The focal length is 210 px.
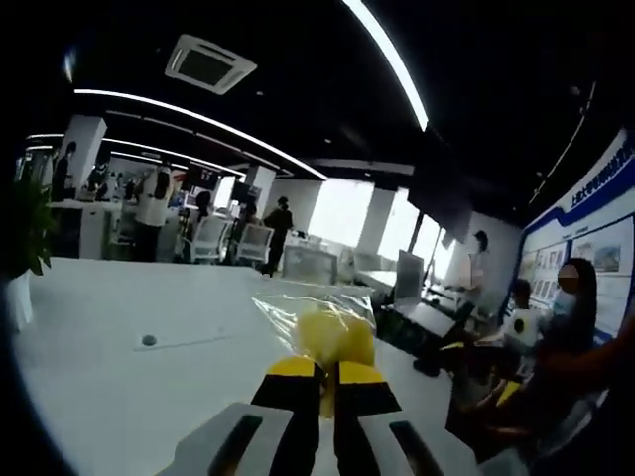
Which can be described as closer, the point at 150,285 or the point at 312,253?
the point at 150,285

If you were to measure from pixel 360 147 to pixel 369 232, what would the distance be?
177.7cm

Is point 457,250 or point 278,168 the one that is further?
point 278,168

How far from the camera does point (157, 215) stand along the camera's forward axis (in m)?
1.72

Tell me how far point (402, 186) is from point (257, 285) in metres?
3.94

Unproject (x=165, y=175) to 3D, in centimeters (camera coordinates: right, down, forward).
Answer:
(-179.9, -91.6, 166.6)

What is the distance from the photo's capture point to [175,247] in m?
2.21

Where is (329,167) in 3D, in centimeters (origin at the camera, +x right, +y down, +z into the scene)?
(3.9, -202.6, 439.5)

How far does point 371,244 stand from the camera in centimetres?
427.8

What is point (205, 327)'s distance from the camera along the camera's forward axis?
45.4 cm

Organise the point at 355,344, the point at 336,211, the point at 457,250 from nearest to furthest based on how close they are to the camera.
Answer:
the point at 355,344 → the point at 457,250 → the point at 336,211

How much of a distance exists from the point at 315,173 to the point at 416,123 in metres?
2.82

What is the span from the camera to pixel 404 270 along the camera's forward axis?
0.85 meters

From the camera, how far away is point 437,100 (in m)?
1.47

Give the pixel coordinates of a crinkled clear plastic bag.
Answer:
(327,331)

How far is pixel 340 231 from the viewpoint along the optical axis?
4.63 m

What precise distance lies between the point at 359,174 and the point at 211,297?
4364 millimetres

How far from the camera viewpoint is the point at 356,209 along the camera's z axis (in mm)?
4485
